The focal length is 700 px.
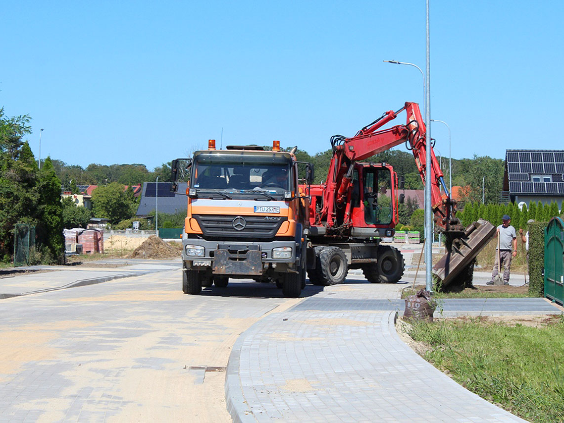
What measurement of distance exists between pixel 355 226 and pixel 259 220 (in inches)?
285

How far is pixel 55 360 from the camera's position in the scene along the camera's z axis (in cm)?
895

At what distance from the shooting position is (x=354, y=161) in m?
22.8

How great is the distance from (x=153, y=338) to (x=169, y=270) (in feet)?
71.9

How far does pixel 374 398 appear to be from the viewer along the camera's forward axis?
6.48 m

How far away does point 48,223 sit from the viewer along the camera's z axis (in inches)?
1257

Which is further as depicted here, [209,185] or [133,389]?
[209,185]

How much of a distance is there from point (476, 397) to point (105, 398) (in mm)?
3659

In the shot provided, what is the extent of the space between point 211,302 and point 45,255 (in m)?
17.5

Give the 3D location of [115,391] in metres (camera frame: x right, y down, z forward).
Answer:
(-1.79, 1.93, 7.48)

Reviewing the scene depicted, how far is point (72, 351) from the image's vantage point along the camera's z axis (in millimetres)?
9619

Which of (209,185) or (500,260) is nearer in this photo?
(209,185)

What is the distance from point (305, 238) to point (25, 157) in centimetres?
1838

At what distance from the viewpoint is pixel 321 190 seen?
24.1m

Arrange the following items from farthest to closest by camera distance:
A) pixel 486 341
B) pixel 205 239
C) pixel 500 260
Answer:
1. pixel 500 260
2. pixel 205 239
3. pixel 486 341

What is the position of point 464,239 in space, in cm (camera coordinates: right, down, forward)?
(466, 73, 1792)

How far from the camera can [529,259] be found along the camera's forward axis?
1798 centimetres

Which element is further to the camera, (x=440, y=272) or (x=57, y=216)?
(x=57, y=216)

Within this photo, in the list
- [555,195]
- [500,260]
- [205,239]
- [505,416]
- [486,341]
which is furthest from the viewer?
[555,195]

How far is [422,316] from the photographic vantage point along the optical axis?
11.6m

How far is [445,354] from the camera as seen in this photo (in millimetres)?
8652

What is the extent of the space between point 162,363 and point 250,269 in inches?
291

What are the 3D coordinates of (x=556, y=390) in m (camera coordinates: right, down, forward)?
(2.50, 1.63, 6.40)
